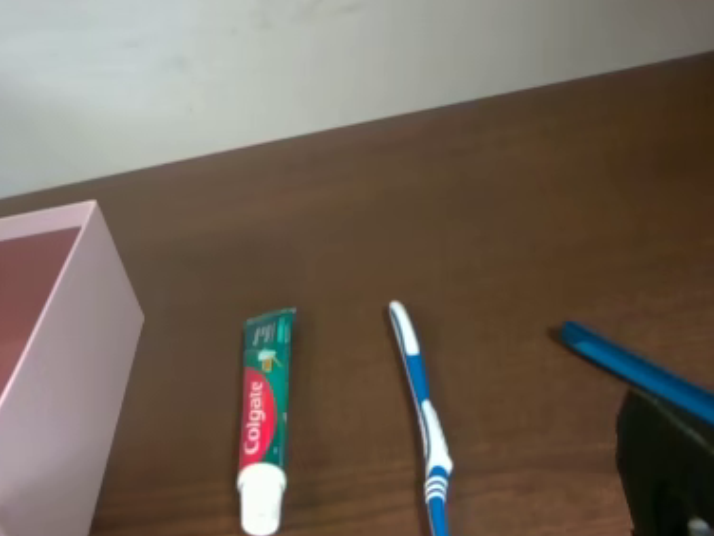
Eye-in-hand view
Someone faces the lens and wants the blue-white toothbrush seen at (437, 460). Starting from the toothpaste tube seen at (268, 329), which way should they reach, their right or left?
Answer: left
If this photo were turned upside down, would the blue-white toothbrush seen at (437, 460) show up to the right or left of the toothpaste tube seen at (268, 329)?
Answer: left
